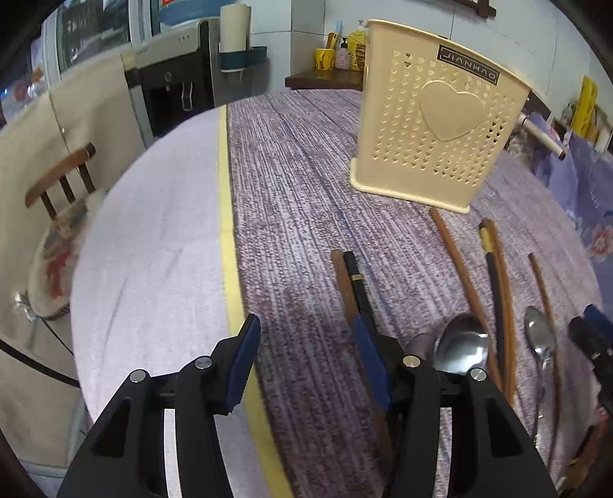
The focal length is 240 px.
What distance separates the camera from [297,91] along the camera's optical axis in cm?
44.0

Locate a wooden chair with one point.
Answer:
(61, 180)

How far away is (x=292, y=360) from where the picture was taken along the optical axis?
119 millimetres

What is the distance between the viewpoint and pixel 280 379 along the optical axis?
0.367ft

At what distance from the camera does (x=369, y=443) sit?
0.295ft

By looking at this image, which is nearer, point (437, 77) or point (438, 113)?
point (437, 77)

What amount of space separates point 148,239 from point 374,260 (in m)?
0.182

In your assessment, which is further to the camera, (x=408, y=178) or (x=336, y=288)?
(x=408, y=178)

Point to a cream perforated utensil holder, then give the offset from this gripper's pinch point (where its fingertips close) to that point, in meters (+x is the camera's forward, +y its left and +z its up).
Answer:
(437, 126), offset (0.011, -0.101, 0.136)

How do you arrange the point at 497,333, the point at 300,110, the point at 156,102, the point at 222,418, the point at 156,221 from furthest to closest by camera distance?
1. the point at 156,102
2. the point at 300,110
3. the point at 156,221
4. the point at 497,333
5. the point at 222,418

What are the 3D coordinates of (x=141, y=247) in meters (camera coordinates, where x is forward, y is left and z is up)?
(0.161, 0.138, 0.008)

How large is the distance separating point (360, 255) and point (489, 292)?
11.5 centimetres

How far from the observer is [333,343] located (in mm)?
125

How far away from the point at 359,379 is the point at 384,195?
16.3cm

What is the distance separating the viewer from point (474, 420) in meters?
0.041

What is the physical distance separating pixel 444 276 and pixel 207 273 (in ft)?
0.557

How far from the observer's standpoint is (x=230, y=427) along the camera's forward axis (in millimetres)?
93

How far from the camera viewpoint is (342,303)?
141mm

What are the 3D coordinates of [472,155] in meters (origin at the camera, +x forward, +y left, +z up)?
(0.152, -0.143, 0.088)
